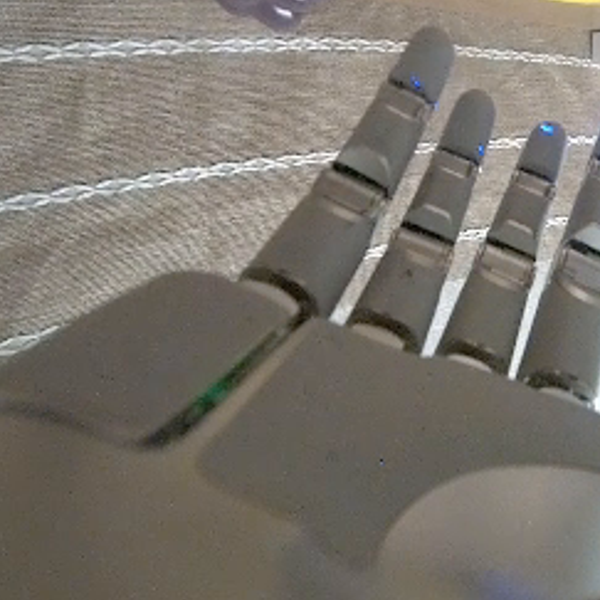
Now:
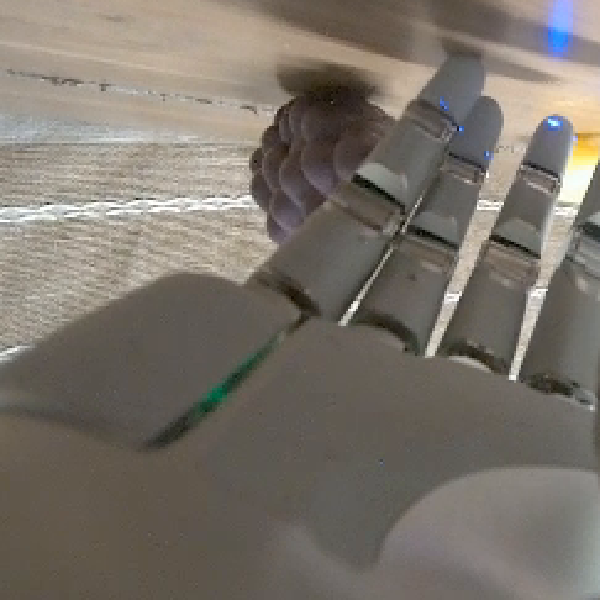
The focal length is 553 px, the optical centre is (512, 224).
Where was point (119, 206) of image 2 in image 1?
[57, 49]
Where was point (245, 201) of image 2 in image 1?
[197, 44]
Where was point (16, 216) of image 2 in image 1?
out of view
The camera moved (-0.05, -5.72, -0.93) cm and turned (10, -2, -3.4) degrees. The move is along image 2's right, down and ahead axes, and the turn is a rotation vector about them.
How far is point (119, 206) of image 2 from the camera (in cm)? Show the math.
In image 1: (57, 49)
Lens distortion: small, but non-square pixels can throw off triangulation
Depth by eye ≈ 49.5 cm
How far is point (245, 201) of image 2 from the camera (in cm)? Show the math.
In image 1: (197, 44)
Lens distortion: small, but non-square pixels can throw off triangulation
Depth by eye ≈ 55.5 cm
